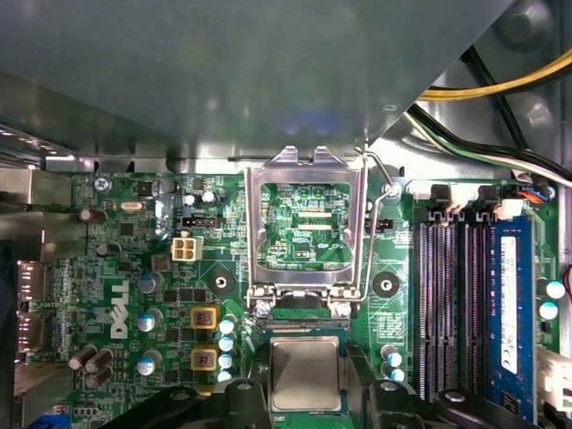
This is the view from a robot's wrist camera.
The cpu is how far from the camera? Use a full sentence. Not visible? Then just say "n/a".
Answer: In camera coordinates, the cpu has a depth of 15.3cm.
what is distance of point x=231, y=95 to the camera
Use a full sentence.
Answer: In this image, the depth of point x=231, y=95 is roughly 9.2cm.
